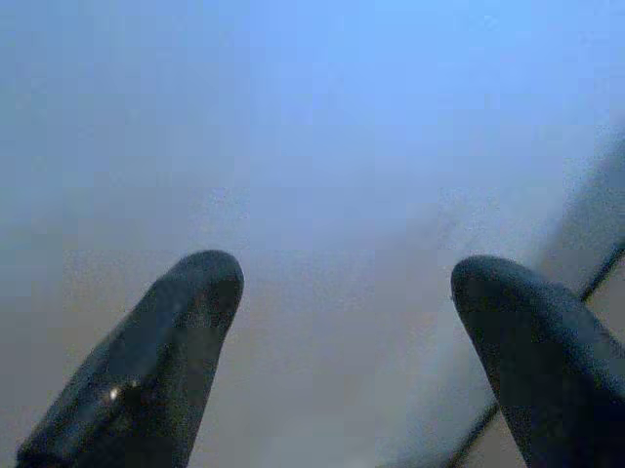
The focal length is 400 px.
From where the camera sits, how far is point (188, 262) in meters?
0.091

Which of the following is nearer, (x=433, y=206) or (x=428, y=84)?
(x=428, y=84)

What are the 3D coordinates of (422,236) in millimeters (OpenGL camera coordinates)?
(96, -1, -359)

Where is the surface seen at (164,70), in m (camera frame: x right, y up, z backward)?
(-0.083, 0.091, -0.217)

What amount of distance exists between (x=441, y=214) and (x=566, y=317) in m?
0.293

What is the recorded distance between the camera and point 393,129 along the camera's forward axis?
0.281 metres

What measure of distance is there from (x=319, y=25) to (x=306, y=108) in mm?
49

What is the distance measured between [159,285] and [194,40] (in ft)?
0.593

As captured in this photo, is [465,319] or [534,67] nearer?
[465,319]

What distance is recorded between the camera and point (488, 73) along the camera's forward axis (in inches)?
10.76

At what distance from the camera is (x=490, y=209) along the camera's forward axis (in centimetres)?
36.1

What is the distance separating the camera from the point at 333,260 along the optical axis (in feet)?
1.149

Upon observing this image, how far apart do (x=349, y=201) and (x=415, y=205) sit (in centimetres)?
6.1

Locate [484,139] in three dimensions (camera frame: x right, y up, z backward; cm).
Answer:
(13.2, 7.5, -30.9)

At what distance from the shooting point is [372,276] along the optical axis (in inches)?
14.84

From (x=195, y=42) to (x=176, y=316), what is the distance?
192 mm

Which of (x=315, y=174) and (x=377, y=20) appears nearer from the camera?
(x=377, y=20)

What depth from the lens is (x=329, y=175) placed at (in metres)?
0.291

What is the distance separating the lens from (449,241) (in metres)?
0.374

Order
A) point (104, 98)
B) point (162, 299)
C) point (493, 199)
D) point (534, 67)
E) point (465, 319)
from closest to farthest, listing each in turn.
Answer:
1. point (162, 299)
2. point (465, 319)
3. point (104, 98)
4. point (534, 67)
5. point (493, 199)

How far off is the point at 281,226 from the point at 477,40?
186 millimetres

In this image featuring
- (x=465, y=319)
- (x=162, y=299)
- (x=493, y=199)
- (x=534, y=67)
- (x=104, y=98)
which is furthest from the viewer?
(x=493, y=199)

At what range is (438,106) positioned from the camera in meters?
0.280
